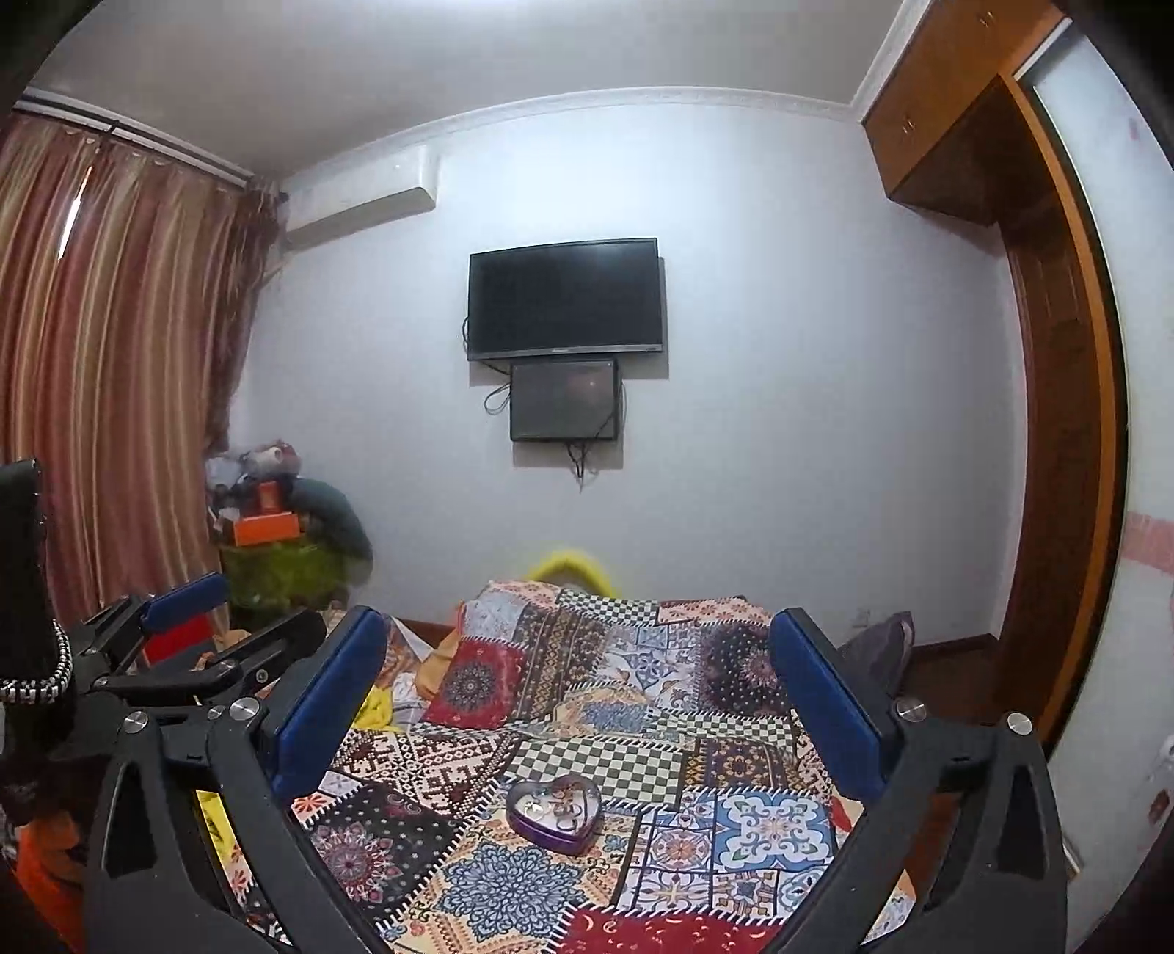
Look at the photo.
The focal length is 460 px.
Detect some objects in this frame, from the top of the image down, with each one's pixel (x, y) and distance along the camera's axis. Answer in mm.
1. white air conditioner: [403, 184], 1530 mm
2. black flat-screen television: [588, 297], 1519 mm
3. small black monitor: [552, 399], 1581 mm
4. orange box: [266, 528], 1425 mm
5. dark gray bag: [883, 649], 1257 mm
6. yellow cloth: [431, 673], 856 mm
7. yellow cloth: [376, 713], 721 mm
8. patchwork bedspread: [723, 814], 378 mm
9. purple heart-shaped tin: [561, 814], 376 mm

